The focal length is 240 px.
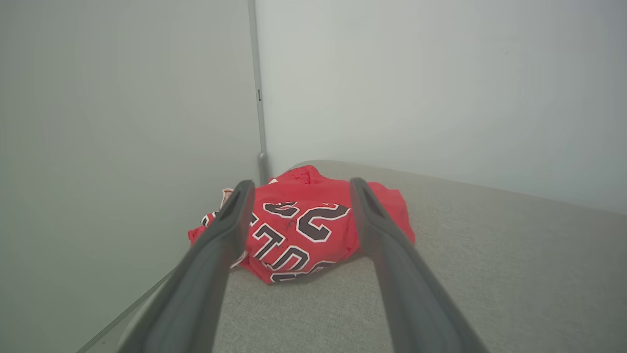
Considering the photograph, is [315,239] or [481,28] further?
[481,28]

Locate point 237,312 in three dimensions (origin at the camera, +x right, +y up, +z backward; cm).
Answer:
(-7.6, -14.8, -24.2)

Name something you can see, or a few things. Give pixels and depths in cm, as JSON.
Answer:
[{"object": "garment", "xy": [303, 231], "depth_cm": 27.2}]

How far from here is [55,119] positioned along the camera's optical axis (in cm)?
37.6

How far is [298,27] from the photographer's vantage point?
68.8 centimetres

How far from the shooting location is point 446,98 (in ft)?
1.976

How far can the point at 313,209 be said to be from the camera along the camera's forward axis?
296 millimetres

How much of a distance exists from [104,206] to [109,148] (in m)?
0.117

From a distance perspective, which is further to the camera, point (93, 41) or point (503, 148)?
point (503, 148)

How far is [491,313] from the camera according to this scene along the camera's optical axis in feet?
0.747

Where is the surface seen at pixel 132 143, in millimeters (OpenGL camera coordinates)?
(-376, 52, -493)

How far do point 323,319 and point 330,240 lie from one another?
0.079 m

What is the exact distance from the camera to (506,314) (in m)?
0.226

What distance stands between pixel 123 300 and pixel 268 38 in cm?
79.7

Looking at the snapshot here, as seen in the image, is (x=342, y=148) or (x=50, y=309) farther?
(x=342, y=148)

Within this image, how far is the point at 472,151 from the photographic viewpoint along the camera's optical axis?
24.51 inches

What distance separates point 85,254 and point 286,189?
431 millimetres

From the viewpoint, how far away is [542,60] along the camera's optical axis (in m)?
0.493
